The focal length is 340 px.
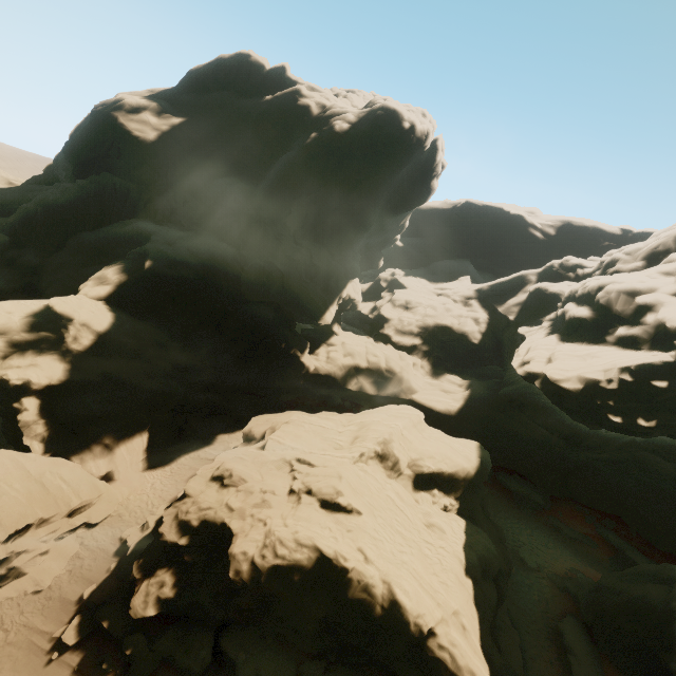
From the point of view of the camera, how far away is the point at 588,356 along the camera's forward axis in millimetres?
23578

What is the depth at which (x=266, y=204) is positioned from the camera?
37375mm

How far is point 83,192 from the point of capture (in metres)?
35.3

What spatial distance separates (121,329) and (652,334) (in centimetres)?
3720

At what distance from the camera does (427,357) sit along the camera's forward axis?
138 feet

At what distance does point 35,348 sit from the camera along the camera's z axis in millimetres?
22016

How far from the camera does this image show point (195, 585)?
15461 mm

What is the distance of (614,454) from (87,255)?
176 feet

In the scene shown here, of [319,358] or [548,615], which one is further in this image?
[319,358]

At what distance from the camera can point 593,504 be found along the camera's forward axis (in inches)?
1225

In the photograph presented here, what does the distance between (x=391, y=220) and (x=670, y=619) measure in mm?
42678

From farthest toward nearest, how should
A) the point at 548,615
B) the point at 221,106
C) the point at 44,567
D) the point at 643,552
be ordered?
the point at 221,106
the point at 643,552
the point at 548,615
the point at 44,567

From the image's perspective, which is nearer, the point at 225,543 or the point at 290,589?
the point at 290,589

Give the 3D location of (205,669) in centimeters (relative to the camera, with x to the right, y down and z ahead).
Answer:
(-572, 1429, 1459)

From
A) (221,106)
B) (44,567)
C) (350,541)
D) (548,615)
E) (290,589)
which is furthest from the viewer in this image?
(221,106)

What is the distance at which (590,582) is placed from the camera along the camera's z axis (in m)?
23.7

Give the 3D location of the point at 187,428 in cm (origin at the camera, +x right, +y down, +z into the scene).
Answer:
(-1296, 777, 2909)

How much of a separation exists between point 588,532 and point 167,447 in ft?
121

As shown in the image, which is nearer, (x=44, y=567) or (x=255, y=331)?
(x=44, y=567)

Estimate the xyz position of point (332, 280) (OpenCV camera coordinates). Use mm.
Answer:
(-658, -6520, 38281)

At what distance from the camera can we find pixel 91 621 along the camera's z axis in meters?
15.6

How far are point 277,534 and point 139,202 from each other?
130ft

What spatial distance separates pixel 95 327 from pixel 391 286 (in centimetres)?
4087
